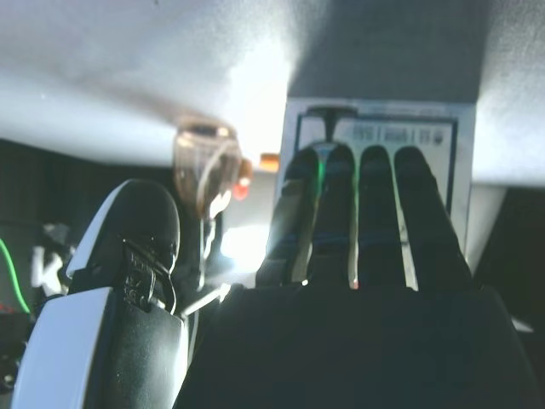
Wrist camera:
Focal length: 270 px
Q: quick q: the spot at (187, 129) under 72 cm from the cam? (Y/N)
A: Y.
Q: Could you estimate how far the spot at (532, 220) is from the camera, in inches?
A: Roughly 22.2 in from the viewpoint.
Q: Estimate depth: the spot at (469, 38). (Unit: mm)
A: Roughly 128 mm.
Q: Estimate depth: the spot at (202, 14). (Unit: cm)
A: Its depth is about 13.2 cm.
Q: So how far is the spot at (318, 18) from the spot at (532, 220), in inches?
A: 27.0 in or so.
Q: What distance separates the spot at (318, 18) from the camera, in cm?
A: It's 12.7 cm away.
